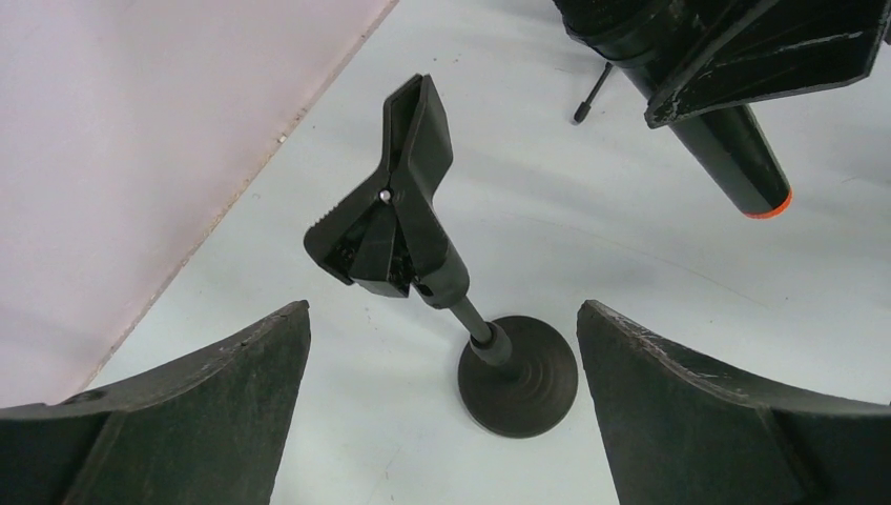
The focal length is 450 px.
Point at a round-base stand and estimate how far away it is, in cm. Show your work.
Location: (521, 405)
Opposite edges: (472, 417), (564, 340)
Size in pixels = sqrt((564 - 472)^2 + (417 - 340)^2) = 120 px
Physical size ≈ 10.9 cm
Depth = focal length * physical size / size in pixels = 450 * 10.9 / 120 = 40.9 cm
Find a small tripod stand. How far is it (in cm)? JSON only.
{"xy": [378, 244], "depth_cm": 14.7}
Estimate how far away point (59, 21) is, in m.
0.424
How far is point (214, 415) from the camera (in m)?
0.087
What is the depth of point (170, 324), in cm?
56.5
